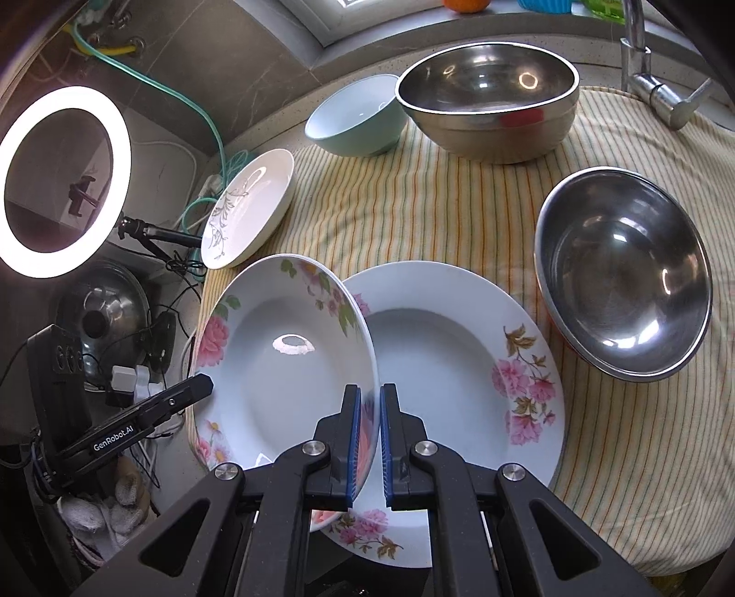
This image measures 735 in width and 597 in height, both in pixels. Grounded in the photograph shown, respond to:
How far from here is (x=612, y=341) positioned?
118 millimetres

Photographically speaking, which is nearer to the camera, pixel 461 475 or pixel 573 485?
pixel 461 475

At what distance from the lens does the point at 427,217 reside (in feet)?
0.686

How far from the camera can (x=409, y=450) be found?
7.9 centimetres

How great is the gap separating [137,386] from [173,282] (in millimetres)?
246

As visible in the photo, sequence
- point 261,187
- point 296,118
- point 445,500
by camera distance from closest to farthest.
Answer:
point 445,500, point 261,187, point 296,118

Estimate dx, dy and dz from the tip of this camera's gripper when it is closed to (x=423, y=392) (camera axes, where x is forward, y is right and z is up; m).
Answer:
(0.049, 0.034, -0.011)

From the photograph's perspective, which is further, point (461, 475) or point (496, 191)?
point (496, 191)

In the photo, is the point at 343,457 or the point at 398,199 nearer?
the point at 343,457

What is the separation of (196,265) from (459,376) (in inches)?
17.15

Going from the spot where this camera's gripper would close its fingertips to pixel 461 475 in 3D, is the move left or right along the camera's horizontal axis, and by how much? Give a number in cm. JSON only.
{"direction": "right", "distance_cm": 2.3}

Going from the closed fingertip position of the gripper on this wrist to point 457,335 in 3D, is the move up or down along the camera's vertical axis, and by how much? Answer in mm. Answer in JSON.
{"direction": "up", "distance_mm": 26}

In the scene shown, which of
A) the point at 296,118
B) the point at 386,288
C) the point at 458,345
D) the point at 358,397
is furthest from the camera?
the point at 296,118

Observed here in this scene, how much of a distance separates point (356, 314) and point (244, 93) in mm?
521

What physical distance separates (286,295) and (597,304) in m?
0.197

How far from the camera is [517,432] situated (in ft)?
0.423

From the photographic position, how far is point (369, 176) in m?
0.251

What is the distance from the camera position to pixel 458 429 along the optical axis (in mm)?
160

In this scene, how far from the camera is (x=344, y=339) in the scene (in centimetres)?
15.5

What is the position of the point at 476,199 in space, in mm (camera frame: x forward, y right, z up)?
(190, 80, 90)

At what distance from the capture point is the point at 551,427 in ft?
0.384

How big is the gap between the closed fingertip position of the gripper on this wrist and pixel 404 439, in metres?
0.046

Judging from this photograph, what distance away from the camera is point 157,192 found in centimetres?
43.5

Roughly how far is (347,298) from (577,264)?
0.440 ft

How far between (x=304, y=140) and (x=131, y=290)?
526 millimetres

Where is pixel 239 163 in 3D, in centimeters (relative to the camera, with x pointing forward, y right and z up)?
(45.1, -25.3, 30.4)

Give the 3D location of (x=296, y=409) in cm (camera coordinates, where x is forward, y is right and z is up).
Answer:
(17.7, -4.8, -6.0)
